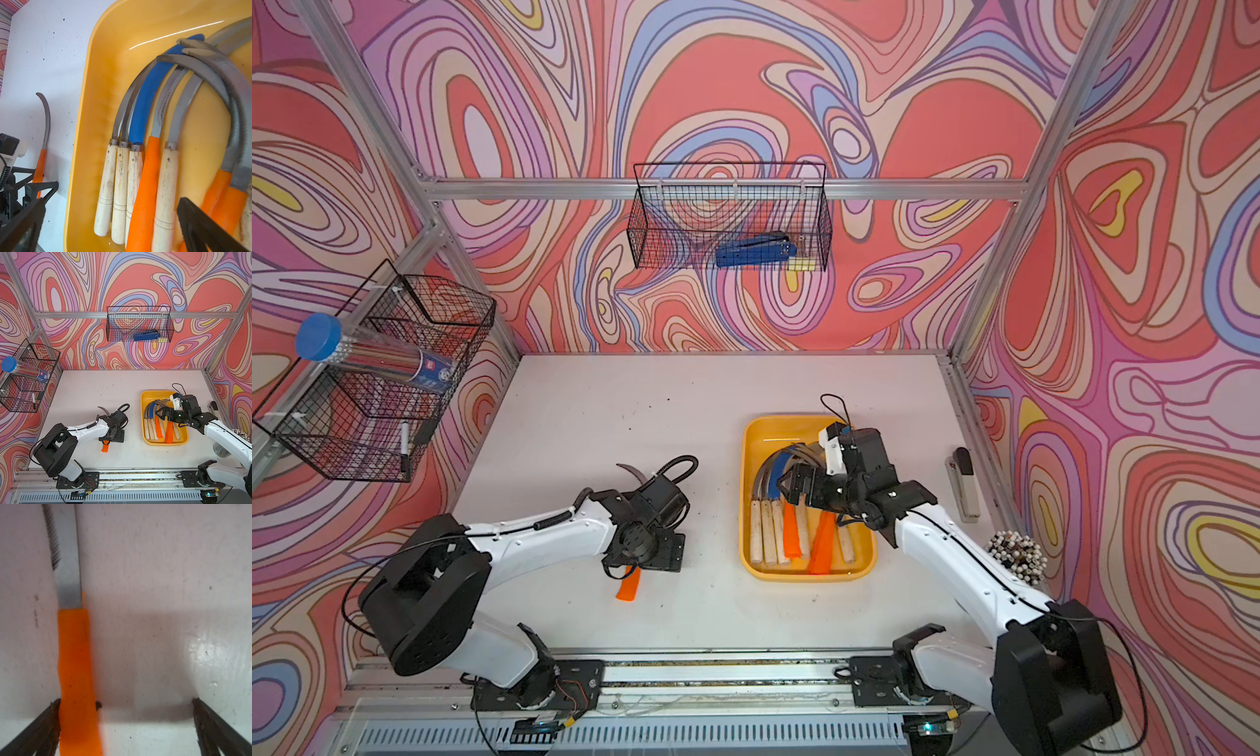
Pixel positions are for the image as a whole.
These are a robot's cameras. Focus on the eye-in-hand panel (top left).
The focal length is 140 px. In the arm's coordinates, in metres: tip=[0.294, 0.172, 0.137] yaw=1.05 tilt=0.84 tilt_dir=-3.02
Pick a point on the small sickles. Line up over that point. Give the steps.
Small sickles: at (166, 175)
Going straight down, the gripper lands at: (158, 182)
Error right in the image ≈ 0.011 m
Error up in the image ≈ 0.010 m
Image right, in the arm's axes = (cos(yaw), sin(yaw)) = (cos(1.05), sin(1.05)) = (0.498, 0.867)
Image up, in the arm's axes = (-sin(yaw), cos(yaw)) = (-0.867, 0.498)
Move = error right * image right + error up * image up = 0.011 * (0.498, 0.867) + 0.010 * (-0.867, 0.498) = (-0.003, 0.015) m
Goal = tip + move = (0.294, 0.172) + (-0.003, 0.015) = (0.291, 0.187) m
Distance to move = sqrt((-0.003)^2 + 0.015^2) = 0.015 m
Lined up to begin with (within 0.02 m)? 0.015 < 0.02, so yes
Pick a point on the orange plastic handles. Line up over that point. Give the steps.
Orange plastic handles: at (144, 195)
Going straight down, the gripper lands at: (158, 182)
Error right in the image ≈ -0.018 m
Error up in the image ≈ -0.017 m
Image right, in the arm's axes = (cos(yaw), sin(yaw)) = (cos(1.05), sin(1.05)) = (0.498, 0.867)
Image up, in the arm's axes = (-sin(yaw), cos(yaw)) = (-0.867, 0.498)
Move = error right * image right + error up * image up = -0.018 * (0.498, 0.867) + (-0.017) * (-0.867, 0.498) = (0.006, -0.024) m
Goal = tip + move = (0.294, 0.172) + (0.006, -0.024) = (0.300, 0.148) m
Distance to move = sqrt(0.006^2 + (-0.024)^2) = 0.025 m
Lined up to begin with (within 0.02 m)? 0.025 >= 0.02, so no
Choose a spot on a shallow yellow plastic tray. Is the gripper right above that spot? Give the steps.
Shallow yellow plastic tray: at (98, 91)
Going straight down, the gripper lands at: (158, 182)
Error right in the image ≈ -0.082 m
Error up in the image ≈ 0.123 m
Image right, in the arm's axes = (cos(yaw), sin(yaw)) = (cos(1.05), sin(1.05)) = (0.498, 0.867)
Image up, in the arm's axes = (-sin(yaw), cos(yaw)) = (-0.867, 0.498)
Move = error right * image right + error up * image up = -0.082 * (0.498, 0.867) + 0.123 * (-0.867, 0.498) = (-0.147, -0.010) m
Goal = tip + move = (0.294, 0.172) + (-0.147, -0.010) = (0.147, 0.162) m
Distance to move = sqrt((-0.147)^2 + (-0.010)^2) = 0.147 m
Lined up (within 0.02 m)? 0.147 >= 0.02, so no
